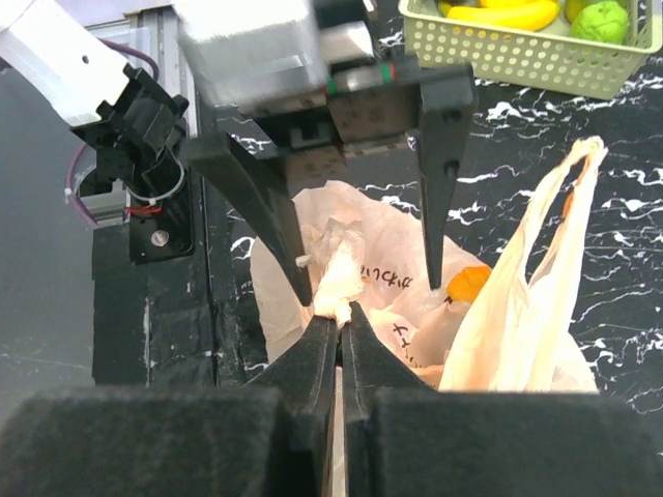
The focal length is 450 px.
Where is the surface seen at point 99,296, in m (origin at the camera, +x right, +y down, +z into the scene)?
(-0.245, 0.051, 0.481)

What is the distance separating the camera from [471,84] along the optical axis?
0.175m

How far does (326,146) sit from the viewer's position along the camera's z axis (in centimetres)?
23.2

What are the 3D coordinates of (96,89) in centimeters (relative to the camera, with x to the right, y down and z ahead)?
(-19.7, -13.4, 38.3)

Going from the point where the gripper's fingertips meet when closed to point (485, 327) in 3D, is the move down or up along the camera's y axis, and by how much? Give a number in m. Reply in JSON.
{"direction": "down", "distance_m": 0.028}

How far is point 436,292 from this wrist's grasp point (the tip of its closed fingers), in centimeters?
18.8

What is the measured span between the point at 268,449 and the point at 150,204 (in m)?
0.521

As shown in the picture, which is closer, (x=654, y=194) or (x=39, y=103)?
(x=654, y=194)

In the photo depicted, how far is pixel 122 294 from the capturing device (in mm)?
480

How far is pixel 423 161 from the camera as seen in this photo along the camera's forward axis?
206 mm

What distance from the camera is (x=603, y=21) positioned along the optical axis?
1.721 feet

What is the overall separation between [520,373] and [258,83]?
20.9 centimetres

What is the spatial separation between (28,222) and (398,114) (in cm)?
50.3

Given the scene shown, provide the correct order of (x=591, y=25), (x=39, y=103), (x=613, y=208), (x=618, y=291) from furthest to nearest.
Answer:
(x=39, y=103)
(x=591, y=25)
(x=613, y=208)
(x=618, y=291)

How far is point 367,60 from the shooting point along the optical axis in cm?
18.1

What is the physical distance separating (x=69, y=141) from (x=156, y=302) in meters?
0.268

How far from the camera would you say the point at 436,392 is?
3.4 cm

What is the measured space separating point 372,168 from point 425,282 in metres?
0.239

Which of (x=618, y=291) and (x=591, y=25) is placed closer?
(x=618, y=291)

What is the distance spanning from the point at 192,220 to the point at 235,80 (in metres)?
0.395

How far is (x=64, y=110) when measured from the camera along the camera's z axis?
1.279 ft

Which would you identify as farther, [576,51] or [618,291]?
[576,51]

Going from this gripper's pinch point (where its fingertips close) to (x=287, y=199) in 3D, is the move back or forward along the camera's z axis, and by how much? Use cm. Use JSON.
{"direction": "forward", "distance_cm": 11.3}

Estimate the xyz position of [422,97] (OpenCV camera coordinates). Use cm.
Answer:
(3.6, -6.0, 17.8)

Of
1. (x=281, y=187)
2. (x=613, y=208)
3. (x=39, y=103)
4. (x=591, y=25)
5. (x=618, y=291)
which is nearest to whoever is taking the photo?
(x=281, y=187)

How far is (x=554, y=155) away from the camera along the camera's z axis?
0.523 m

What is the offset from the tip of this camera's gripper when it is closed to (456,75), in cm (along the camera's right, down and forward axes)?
(4.6, -8.9, 2.7)
